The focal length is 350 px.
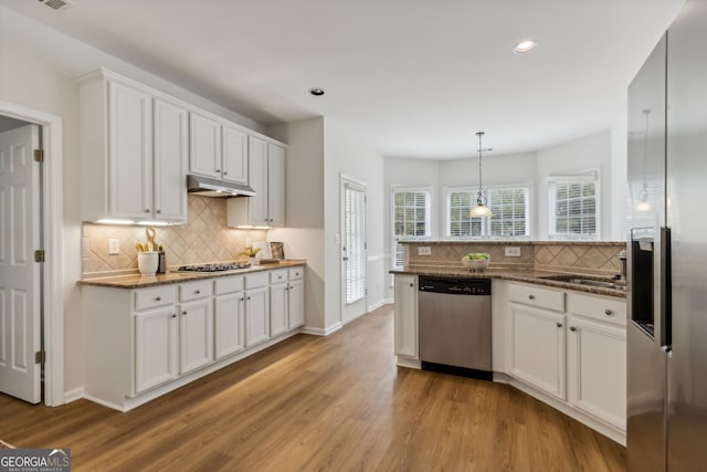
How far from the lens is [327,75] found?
332cm

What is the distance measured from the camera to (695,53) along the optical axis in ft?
3.39

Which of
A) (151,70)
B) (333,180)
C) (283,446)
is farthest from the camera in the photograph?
(333,180)

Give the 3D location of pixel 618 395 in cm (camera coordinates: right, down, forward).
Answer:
(155, 93, 206)

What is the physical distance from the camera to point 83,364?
2725mm

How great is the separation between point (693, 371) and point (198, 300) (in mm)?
3050

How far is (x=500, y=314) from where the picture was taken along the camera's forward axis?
116 inches

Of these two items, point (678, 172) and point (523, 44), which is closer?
point (678, 172)

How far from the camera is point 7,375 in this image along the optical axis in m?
2.73

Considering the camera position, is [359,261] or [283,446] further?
[359,261]

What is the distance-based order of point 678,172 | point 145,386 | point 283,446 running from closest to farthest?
point 678,172, point 283,446, point 145,386

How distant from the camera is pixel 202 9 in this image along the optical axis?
2.32 m

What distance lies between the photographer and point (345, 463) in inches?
76.1

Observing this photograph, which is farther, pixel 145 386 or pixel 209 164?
pixel 209 164

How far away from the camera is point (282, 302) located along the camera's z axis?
4082 millimetres

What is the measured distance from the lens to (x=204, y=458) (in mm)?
1976

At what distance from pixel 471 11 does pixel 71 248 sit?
336 cm

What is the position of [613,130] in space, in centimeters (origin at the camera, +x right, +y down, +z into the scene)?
(368, -148, 497)

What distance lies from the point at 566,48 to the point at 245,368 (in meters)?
3.92

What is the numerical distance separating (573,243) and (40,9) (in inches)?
167

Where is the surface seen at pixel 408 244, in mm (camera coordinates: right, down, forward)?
(594, 96, 3816)

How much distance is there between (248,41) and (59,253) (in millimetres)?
2121

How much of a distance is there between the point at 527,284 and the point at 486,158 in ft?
15.1
